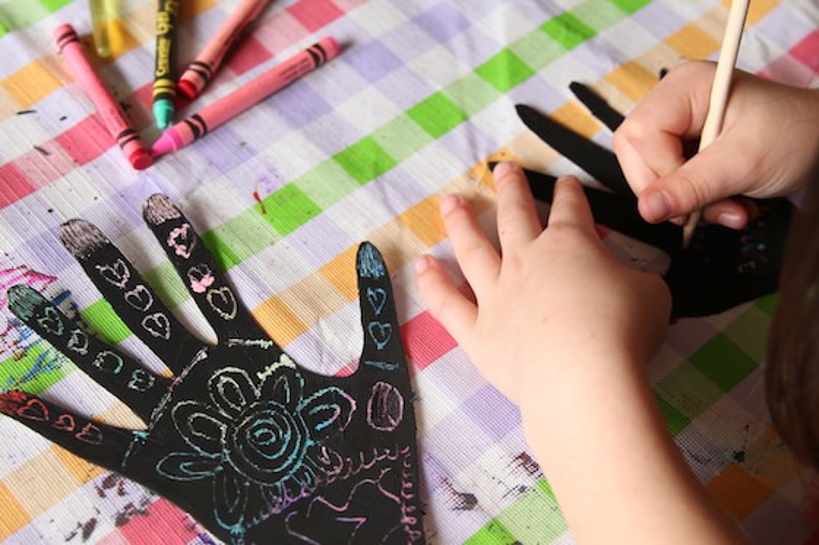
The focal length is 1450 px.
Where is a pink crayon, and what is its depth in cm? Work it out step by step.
Pixel: (246, 97)
Endpoints: (152, 151), (337, 43)
Size in pixels = √((337 - 152)² + (151 - 43)²) = 214 px
Physical size ≈ 8.7 cm
Depth = focal length × physical size / size in pixels = 1450 × 8.7 / 214 = 58.9 cm
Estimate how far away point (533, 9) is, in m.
0.641
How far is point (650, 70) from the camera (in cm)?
62.4
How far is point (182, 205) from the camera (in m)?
0.562
